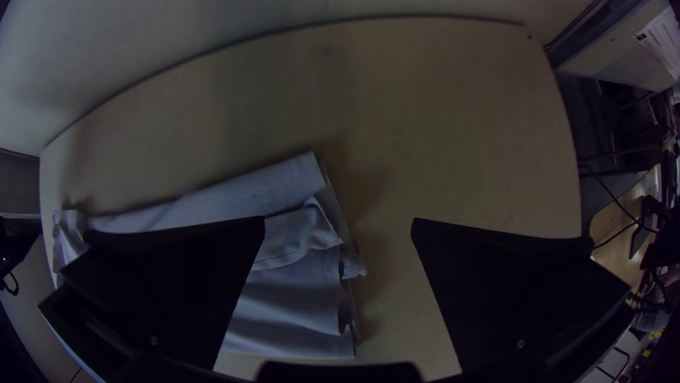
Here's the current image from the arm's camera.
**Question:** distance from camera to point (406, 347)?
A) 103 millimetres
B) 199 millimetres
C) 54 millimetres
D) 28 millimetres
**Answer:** B

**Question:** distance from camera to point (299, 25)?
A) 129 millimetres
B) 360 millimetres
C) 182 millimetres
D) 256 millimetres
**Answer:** D

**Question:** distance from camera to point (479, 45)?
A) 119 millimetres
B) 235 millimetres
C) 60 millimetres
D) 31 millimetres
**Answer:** B

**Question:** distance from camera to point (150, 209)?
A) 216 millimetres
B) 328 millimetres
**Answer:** A

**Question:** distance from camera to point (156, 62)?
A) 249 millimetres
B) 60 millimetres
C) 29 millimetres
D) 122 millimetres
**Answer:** A

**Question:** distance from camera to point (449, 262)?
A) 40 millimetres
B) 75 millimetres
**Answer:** B

